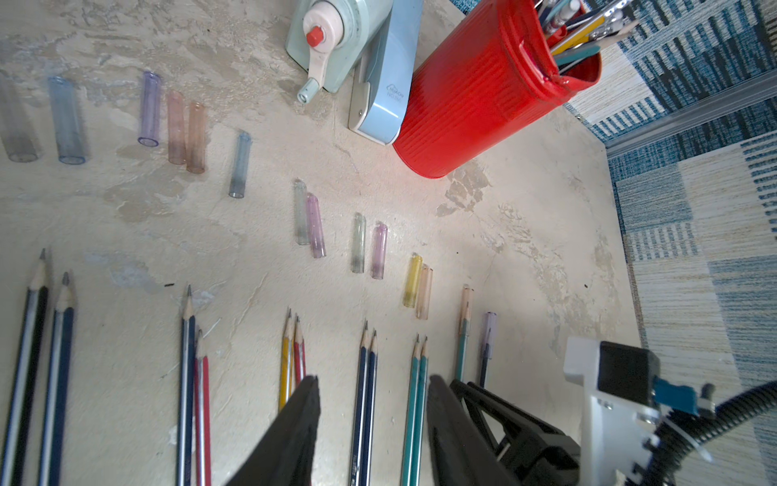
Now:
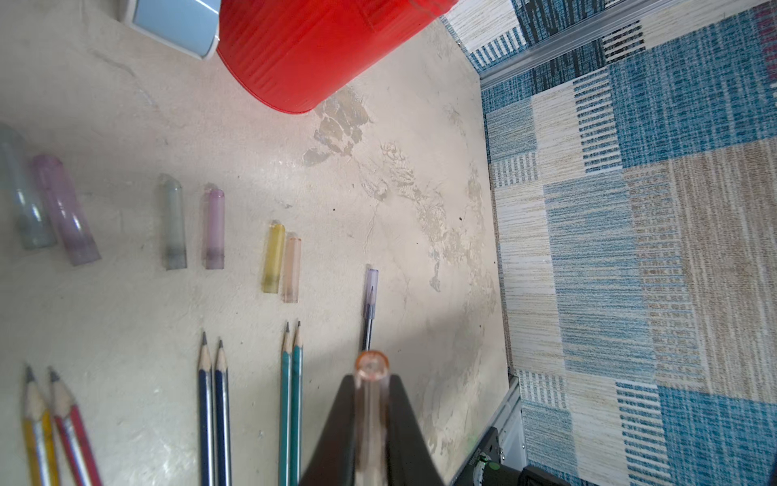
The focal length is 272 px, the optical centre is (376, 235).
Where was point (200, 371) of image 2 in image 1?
[362, 347]
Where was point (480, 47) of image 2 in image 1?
[604, 119]
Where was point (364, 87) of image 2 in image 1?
[485, 159]
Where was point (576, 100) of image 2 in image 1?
[748, 164]
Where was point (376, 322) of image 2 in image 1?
[491, 363]
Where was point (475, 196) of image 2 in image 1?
[604, 265]
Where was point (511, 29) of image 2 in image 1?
[643, 99]
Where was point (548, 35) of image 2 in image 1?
[695, 100]
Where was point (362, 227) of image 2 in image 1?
[480, 272]
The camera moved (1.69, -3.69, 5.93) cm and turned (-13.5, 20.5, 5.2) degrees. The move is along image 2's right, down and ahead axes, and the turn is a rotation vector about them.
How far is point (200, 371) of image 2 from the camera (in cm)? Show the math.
In image 1: (362, 347)
Lens distortion: small, but non-square pixels can throw off triangulation
Depth ≈ 15.9 cm
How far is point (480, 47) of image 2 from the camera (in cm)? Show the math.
In image 1: (604, 119)
Lens distortion: small, but non-square pixels can throw off triangulation
Depth ≈ 63.7 cm
